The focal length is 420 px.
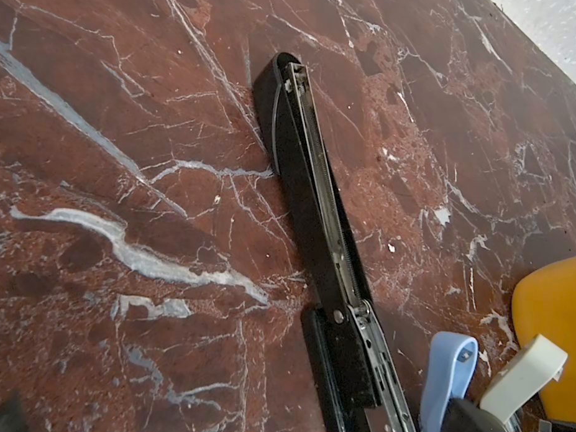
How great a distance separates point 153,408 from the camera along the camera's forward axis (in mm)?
171

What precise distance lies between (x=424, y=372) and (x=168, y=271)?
18.2 centimetres

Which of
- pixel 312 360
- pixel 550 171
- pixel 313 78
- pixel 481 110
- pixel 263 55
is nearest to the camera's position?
pixel 312 360

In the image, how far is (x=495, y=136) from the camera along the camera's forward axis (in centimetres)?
46.9

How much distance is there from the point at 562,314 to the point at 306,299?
8.37 inches

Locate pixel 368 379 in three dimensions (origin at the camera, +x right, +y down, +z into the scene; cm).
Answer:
(3.7, 7.2, 21.3)

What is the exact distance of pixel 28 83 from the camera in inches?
6.68

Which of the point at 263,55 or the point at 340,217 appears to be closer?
the point at 340,217

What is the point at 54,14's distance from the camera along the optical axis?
0.609ft

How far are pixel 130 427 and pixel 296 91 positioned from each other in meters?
0.176

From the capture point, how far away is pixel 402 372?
272 millimetres

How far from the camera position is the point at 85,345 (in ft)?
0.524

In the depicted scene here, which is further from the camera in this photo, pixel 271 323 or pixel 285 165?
pixel 285 165

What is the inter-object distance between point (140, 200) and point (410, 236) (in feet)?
0.667

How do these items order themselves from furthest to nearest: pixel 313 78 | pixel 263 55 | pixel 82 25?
pixel 313 78, pixel 263 55, pixel 82 25

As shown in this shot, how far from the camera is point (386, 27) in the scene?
0.391 m

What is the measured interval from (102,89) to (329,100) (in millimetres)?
167

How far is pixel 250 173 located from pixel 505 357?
0.250m

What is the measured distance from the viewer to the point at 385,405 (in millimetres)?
212

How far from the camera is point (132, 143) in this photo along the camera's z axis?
19.5 centimetres

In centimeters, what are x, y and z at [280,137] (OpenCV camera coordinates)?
(-0.6, -4.3, 24.2)

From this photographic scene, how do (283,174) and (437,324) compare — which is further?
(437,324)

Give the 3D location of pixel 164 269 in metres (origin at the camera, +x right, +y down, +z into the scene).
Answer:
(-0.057, 0.023, 0.189)
